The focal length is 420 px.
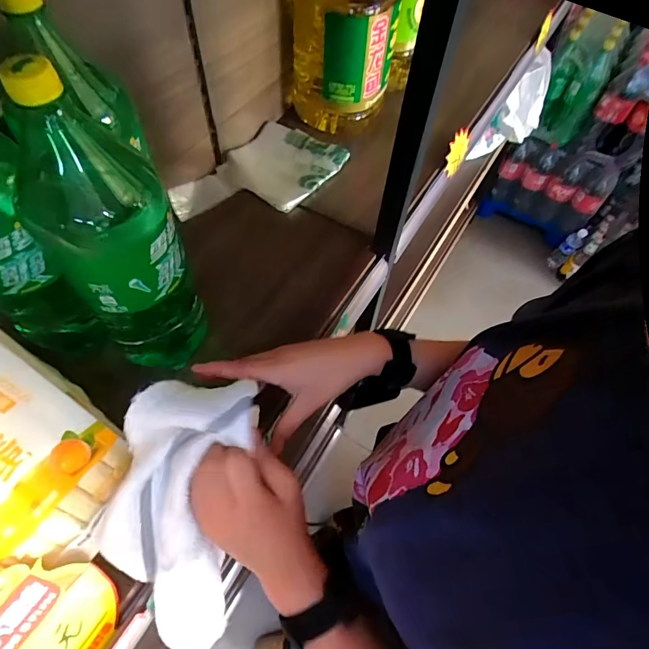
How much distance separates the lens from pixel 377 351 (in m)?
0.40

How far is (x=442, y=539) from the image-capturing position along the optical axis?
0.710 ft

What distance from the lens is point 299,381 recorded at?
0.39 m

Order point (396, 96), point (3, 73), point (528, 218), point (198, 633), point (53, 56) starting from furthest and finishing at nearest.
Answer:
1. point (528, 218)
2. point (396, 96)
3. point (198, 633)
4. point (53, 56)
5. point (3, 73)

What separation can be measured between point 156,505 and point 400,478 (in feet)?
0.69

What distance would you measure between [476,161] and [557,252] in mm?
693

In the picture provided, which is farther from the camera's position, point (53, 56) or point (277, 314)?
point (277, 314)

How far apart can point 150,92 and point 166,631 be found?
614 mm

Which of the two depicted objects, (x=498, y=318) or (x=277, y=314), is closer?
(x=277, y=314)

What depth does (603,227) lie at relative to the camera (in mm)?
1629

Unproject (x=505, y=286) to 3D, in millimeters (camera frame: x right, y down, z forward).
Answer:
(781, -162, 1827)

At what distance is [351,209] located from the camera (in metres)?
0.67

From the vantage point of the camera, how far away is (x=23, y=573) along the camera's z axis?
34.5 centimetres

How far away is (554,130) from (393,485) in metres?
1.58

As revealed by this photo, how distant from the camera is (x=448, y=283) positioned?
6.026 feet

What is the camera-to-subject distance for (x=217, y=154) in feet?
2.18

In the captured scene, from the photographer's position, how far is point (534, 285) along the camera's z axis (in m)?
1.81

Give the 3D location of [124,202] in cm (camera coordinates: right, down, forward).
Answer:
(-15.4, -9.4, 32.5)

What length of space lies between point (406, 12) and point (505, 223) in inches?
50.68

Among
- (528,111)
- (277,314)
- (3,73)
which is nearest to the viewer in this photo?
(3,73)

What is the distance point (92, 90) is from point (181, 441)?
30.9 centimetres

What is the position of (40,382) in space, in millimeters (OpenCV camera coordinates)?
(-229, 47, 341)

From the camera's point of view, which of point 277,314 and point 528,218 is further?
point 528,218
